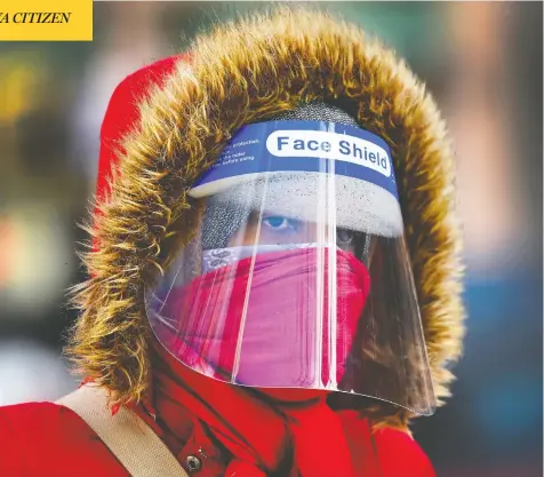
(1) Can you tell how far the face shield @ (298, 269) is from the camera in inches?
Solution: 36.8
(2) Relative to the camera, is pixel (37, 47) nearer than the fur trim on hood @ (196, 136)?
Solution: no
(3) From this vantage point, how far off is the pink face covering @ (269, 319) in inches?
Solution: 36.5
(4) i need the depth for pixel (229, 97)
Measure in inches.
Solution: 38.7
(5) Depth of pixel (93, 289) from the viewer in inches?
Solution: 37.9
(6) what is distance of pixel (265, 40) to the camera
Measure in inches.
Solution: 39.8
